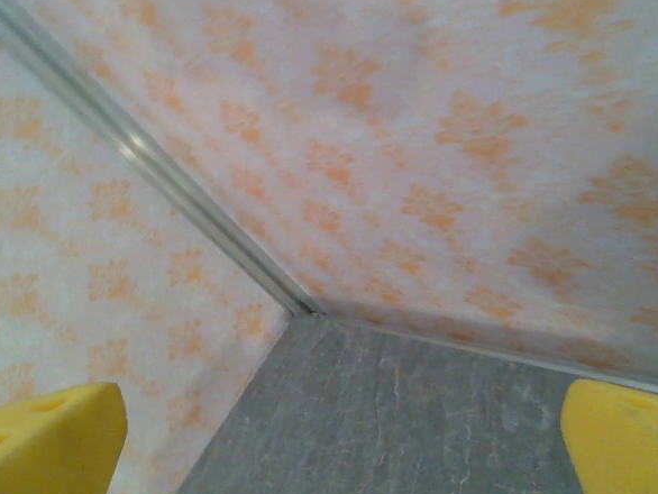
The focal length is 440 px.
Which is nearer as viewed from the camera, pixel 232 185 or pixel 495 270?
pixel 495 270

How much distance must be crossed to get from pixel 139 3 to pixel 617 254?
39.4 centimetres

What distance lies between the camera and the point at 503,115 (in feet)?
0.800

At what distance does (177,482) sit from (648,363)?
0.530m

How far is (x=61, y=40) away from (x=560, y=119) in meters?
0.488

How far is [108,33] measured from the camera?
15.74 inches

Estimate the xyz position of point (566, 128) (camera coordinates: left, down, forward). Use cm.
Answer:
(-12.8, -6.4, 22.9)

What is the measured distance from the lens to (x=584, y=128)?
0.224 metres

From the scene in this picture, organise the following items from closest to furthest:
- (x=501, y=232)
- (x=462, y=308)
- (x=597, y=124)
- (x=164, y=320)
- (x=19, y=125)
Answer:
1. (x=597, y=124)
2. (x=501, y=232)
3. (x=462, y=308)
4. (x=19, y=125)
5. (x=164, y=320)

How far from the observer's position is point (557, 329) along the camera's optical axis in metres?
0.382

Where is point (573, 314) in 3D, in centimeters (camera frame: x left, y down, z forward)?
(-20.0, 5.6, 35.3)

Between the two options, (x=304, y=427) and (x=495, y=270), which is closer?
(x=495, y=270)

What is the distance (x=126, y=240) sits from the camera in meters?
0.542

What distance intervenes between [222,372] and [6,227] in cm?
31.3

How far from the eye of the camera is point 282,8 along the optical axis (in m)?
0.270

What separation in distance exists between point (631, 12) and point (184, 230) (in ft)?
1.718

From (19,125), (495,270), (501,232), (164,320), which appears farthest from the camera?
(164,320)

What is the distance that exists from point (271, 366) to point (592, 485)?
54.6cm

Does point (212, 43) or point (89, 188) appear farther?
point (89, 188)

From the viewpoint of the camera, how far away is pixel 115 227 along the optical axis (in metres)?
0.533

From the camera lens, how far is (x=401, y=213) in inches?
14.76

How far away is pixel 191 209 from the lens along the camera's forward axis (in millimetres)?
571

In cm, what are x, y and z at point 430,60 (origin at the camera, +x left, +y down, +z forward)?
(-5.7, -10.5, 24.2)
